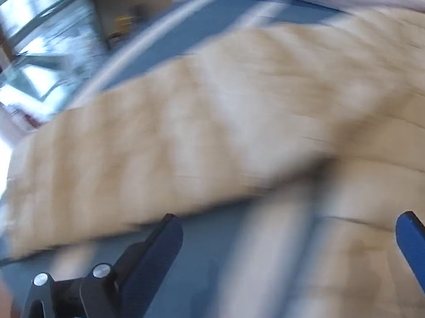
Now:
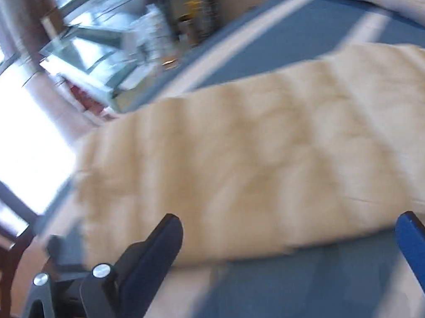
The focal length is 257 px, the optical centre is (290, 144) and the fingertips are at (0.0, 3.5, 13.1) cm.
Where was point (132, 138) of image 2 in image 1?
[39, 146]
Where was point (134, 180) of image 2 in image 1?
[38, 180]
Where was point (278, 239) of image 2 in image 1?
[120, 218]
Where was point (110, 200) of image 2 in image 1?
[23, 200]
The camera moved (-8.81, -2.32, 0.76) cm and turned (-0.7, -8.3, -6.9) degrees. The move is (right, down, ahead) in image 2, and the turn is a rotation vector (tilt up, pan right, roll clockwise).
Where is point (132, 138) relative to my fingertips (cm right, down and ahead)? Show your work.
In image 1: (39, 146)
Lens distortion: too large to triangulate
Depth ≈ 19.4 cm
Right of the camera ≈ -13.9 cm
Down from the camera ≈ -0.5 cm
From the fingertips = (right, down, depth) − fingertips = (-13.9, -0.5, 19.4) − (0.0, 3.5, 13.1) = (-13.9, -4.0, 6.3) cm
Between the fingers? no
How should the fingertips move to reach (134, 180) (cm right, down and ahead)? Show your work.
In image 1: (38, 180)
Lens distortion: too large to triangulate
Depth ≈ 17.2 cm
Right of the camera ≈ -12.1 cm
Down from the camera ≈ 2.8 cm
From the fingertips = (right, down, depth) − fingertips = (-12.1, 2.8, 17.2) − (0.0, 3.5, 13.1) = (-12.1, -0.7, 4.1) cm
Between the fingers? no
